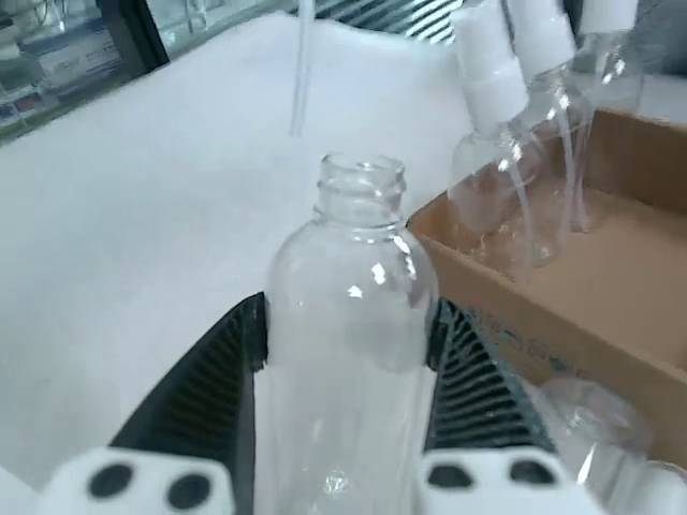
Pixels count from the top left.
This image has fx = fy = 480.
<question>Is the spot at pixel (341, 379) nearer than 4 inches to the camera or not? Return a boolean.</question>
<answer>False</answer>
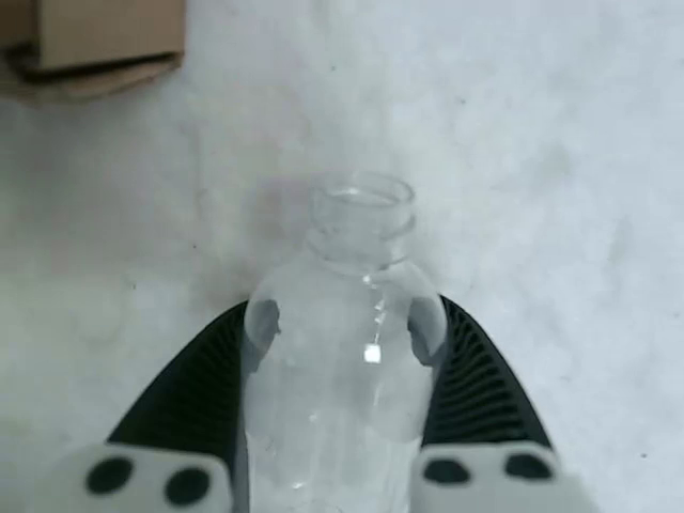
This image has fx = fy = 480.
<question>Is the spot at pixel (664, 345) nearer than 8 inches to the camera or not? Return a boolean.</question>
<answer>True</answer>
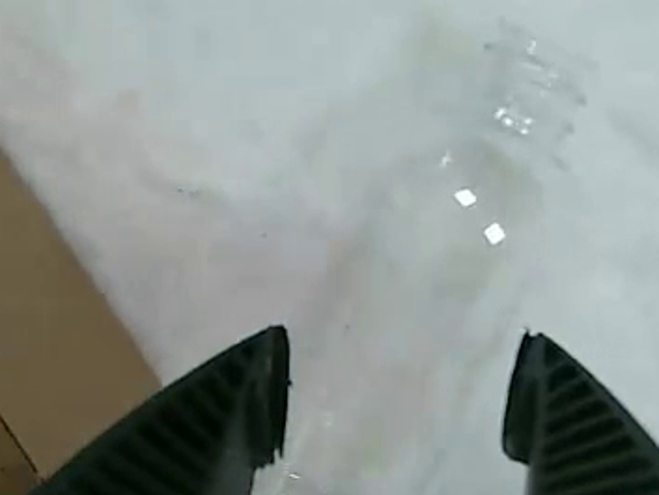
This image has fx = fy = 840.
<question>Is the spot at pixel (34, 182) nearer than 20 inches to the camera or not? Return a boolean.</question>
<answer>True</answer>
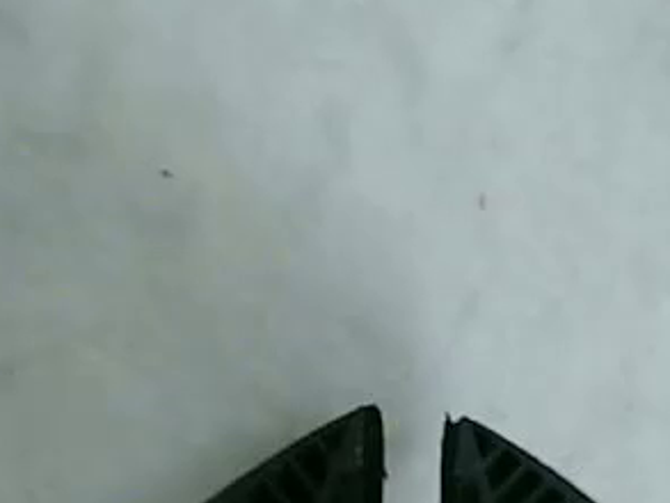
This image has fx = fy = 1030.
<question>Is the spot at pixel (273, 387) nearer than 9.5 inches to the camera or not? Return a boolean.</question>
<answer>True</answer>
